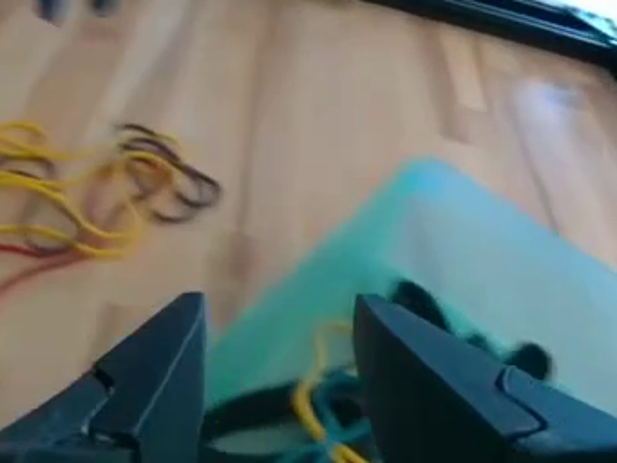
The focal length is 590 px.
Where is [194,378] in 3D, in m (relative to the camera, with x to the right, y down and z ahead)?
(-0.018, 0.023, 0.089)

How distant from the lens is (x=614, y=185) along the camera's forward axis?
0.469 metres

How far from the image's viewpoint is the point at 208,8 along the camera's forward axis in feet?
1.588

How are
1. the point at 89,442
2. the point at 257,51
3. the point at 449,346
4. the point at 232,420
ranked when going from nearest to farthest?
the point at 89,442, the point at 449,346, the point at 232,420, the point at 257,51

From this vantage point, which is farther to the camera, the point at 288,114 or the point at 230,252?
the point at 288,114

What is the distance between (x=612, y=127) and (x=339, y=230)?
1.048 ft

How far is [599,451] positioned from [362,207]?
0.315 metres

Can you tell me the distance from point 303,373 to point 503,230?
0.612 feet

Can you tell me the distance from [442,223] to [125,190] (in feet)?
0.636

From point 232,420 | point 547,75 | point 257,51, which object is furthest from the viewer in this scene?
point 547,75

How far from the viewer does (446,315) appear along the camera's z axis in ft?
1.070

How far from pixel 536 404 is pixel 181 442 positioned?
0.044 meters

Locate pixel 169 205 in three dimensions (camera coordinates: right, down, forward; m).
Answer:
(-0.077, -0.014, 0.317)

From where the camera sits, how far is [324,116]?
0.422m

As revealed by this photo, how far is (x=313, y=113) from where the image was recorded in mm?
420

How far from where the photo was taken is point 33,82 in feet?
1.158

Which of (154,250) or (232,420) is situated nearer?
(232,420)

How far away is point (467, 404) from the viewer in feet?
0.235

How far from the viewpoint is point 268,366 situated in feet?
0.885

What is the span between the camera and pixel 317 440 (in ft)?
0.751

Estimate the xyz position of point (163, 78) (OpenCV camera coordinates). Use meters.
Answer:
(-0.100, -0.105, 0.396)

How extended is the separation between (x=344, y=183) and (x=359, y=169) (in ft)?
0.069

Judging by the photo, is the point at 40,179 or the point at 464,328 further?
the point at 464,328
